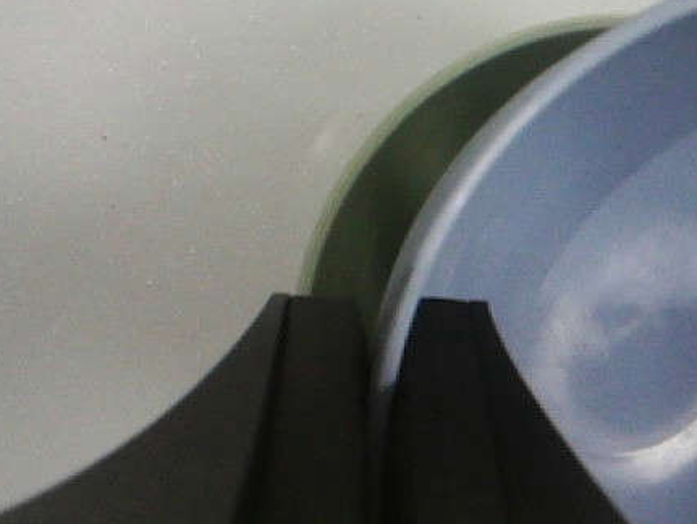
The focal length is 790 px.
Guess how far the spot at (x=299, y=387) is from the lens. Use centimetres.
Approximately 9.5cm.

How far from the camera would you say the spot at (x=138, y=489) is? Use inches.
Approximately 2.9in.

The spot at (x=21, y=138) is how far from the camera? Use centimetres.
Approximately 20.3cm.

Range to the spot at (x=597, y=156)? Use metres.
Approximately 0.146m.

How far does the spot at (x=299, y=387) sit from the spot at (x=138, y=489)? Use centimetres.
Approximately 2.6cm.

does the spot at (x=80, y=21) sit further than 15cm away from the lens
Yes.

